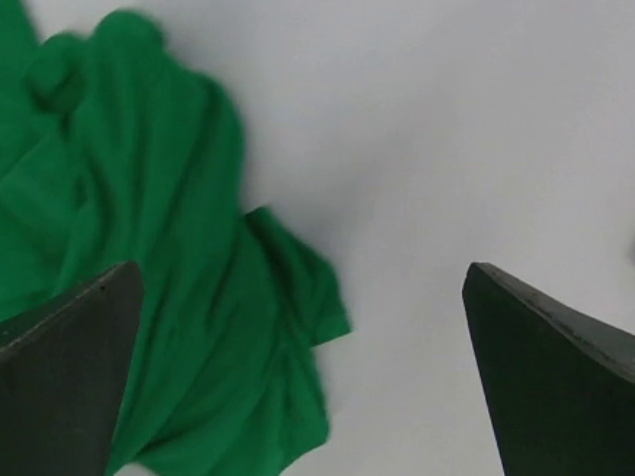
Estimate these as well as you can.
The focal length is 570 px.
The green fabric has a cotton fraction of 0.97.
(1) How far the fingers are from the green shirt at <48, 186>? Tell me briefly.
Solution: Around 197 mm to the green shirt at <48, 186>.
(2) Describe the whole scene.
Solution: A crumpled green piece of fabric, possibly a garment, lies on the left side of a plain, pale surface. Two dark gripper fingers reach in from the left and right edges, and the right side of the surface is mostly empty. The picture is somewhat blurry.
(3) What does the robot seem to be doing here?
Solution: The open gripper seems to be getting ready to handle a piece of cloth, perhaps to pick it up or fold it.
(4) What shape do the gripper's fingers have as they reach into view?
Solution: They narrow toward rounded tips.
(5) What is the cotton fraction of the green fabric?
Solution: 0.97
